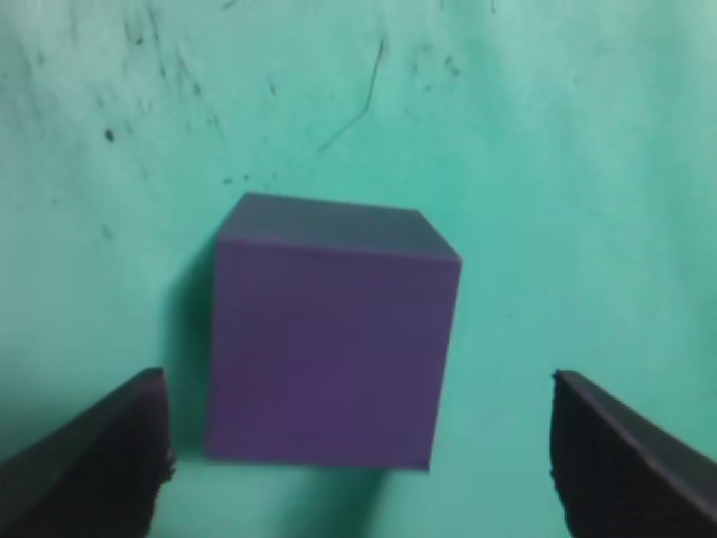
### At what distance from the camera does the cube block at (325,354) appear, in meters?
The camera is 0.125 m from the cube block at (325,354).

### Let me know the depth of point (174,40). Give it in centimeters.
I'd estimate 15.5 cm.

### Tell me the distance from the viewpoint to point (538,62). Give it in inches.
Depth: 6.5 in.

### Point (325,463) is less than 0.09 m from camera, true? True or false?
false

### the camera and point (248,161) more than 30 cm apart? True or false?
false

